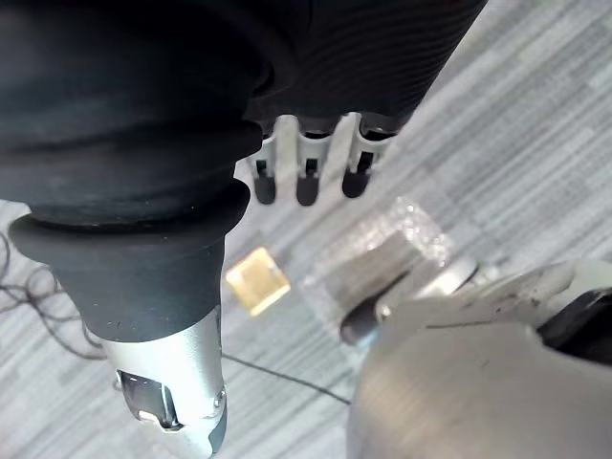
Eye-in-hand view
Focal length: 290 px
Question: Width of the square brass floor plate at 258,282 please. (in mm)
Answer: 104 mm

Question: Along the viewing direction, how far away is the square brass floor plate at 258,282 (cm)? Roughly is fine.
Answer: 59 cm

